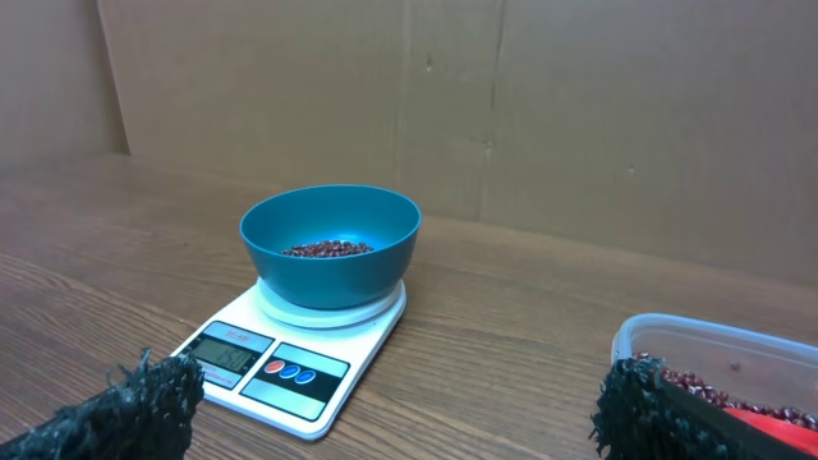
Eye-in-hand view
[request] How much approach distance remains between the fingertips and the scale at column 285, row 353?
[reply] 0.196 metres.
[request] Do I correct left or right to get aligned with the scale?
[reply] Left.
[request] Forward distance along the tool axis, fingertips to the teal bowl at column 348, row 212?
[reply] 0.365 metres.
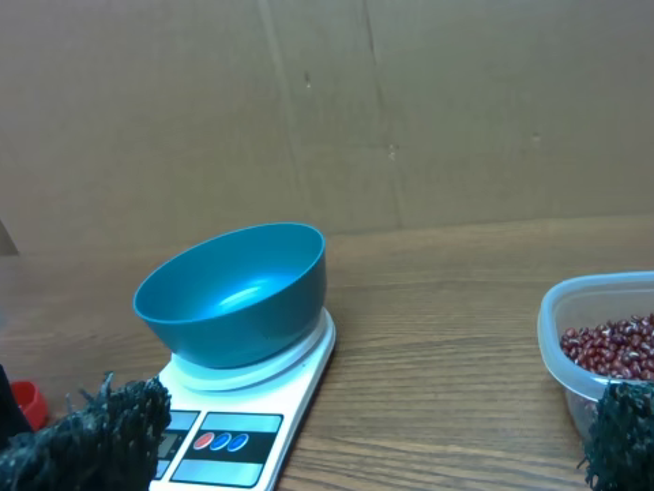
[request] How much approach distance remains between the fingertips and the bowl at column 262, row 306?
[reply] 0.206 metres.
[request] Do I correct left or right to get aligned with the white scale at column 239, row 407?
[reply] Left.
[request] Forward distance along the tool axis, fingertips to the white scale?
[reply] 0.189 metres.
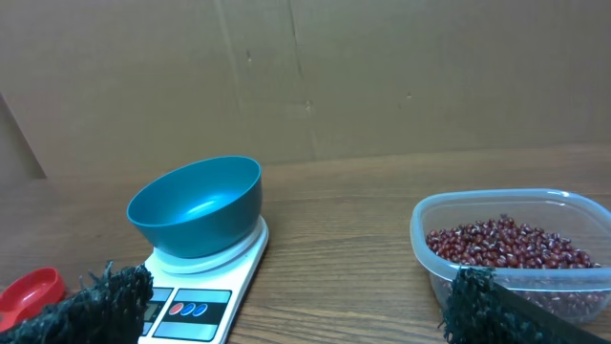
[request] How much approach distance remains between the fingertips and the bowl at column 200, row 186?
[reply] 0.341 metres.
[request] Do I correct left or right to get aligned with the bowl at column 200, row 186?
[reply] Left.
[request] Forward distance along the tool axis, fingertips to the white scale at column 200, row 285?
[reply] 0.189 metres.
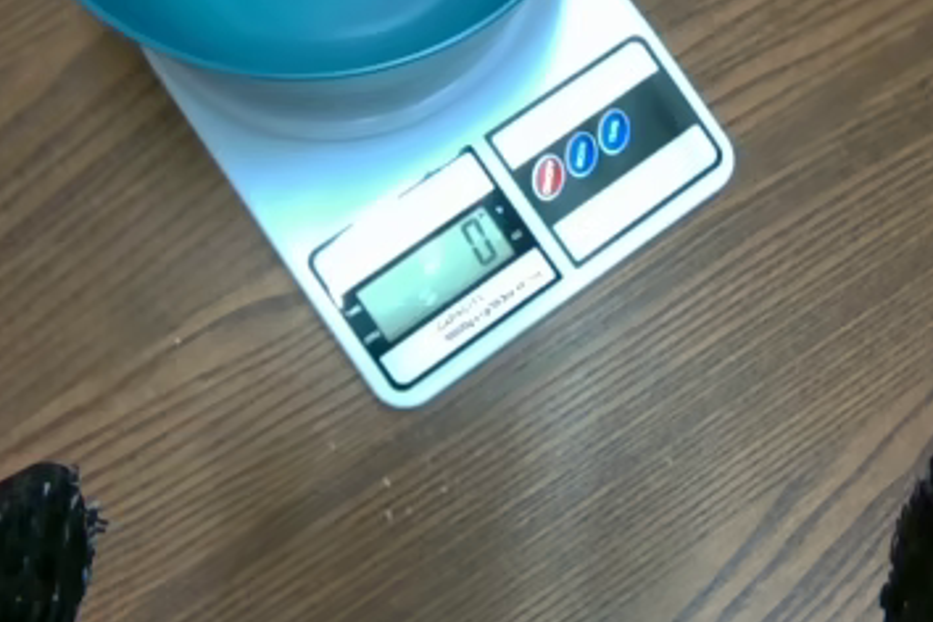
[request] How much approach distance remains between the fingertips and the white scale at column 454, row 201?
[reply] 0.195 metres.
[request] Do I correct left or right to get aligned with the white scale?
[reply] Left.
